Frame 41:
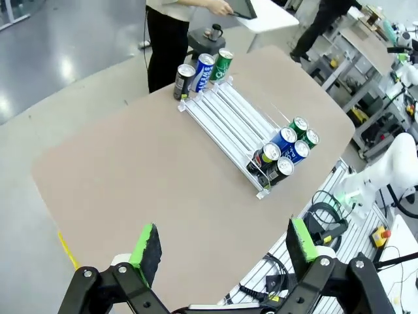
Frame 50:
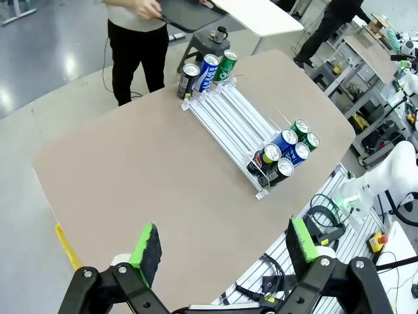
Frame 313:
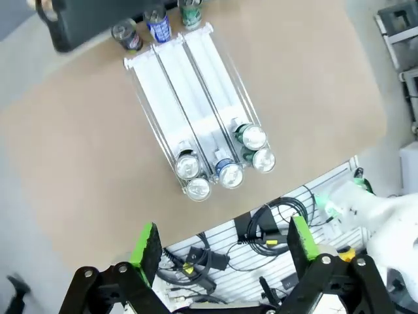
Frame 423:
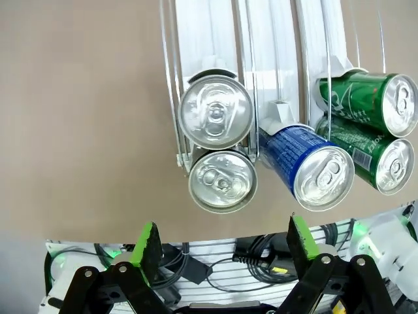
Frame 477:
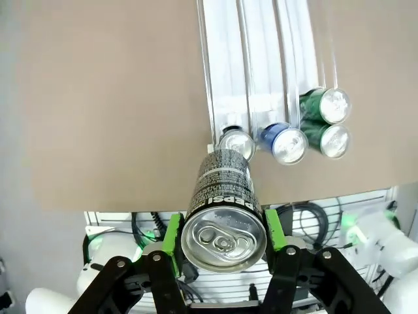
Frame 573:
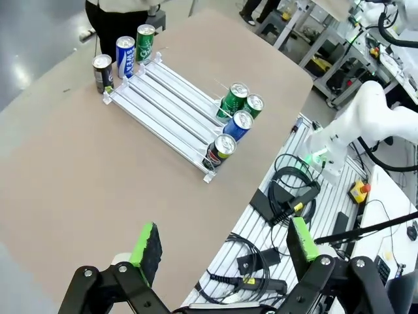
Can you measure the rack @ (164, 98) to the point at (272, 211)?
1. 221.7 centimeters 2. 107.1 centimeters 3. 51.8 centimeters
3. 51.8 centimeters
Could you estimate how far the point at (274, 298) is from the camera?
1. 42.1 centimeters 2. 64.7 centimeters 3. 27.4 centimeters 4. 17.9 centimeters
2. 64.7 centimeters
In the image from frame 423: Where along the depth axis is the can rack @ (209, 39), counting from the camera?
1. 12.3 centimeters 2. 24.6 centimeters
2. 24.6 centimeters
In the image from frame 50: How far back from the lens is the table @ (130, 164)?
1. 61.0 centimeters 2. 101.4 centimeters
1. 61.0 centimeters
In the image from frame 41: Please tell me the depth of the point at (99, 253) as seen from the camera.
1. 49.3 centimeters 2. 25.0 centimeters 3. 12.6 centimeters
1. 49.3 centimeters
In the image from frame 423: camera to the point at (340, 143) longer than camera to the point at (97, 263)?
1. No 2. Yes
1. No
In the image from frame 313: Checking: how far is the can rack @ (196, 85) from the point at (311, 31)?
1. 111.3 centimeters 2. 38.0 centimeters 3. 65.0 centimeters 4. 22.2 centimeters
2. 38.0 centimeters
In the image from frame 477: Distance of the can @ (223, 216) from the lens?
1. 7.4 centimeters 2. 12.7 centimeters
2. 12.7 centimeters
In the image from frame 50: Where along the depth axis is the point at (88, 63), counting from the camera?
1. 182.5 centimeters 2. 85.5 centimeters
1. 182.5 centimeters
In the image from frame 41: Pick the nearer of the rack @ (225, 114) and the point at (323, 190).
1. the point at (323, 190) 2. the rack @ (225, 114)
2. the rack @ (225, 114)
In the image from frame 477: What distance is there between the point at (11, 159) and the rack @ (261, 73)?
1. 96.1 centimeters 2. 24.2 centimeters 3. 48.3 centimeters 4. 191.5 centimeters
4. 191.5 centimeters
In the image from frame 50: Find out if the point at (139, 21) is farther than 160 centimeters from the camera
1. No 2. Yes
1. No
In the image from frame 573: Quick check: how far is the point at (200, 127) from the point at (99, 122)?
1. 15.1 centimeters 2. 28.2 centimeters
2. 28.2 centimeters
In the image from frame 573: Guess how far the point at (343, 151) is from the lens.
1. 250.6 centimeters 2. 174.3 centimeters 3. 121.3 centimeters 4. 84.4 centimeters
4. 84.4 centimeters
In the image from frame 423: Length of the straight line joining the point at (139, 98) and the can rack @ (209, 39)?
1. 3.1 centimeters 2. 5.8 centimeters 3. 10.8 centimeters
3. 10.8 centimeters
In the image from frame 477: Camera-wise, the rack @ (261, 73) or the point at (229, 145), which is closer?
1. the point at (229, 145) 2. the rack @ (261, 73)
1. the point at (229, 145)
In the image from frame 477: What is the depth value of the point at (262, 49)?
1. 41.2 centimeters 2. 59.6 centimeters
1. 41.2 centimeters
